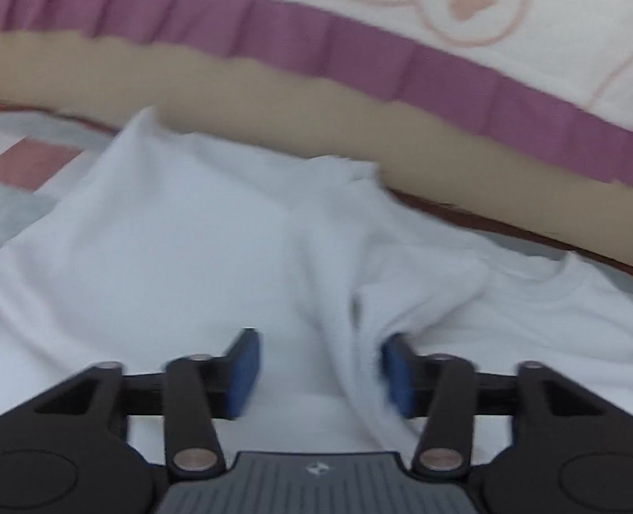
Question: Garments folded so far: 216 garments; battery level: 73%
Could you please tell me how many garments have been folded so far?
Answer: So far, 216 garments have been folded.

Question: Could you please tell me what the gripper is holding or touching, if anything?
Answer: Possibly a fold of white fabric

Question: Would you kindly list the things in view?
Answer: White garment, black gripper with blue fingertips, purple-trimmed fabric, beige padded edge, patterned cloth

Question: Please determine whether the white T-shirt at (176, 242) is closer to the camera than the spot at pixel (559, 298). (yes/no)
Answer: Yes.

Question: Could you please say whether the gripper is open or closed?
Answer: The gripper is open, with a gap between its two fingers.

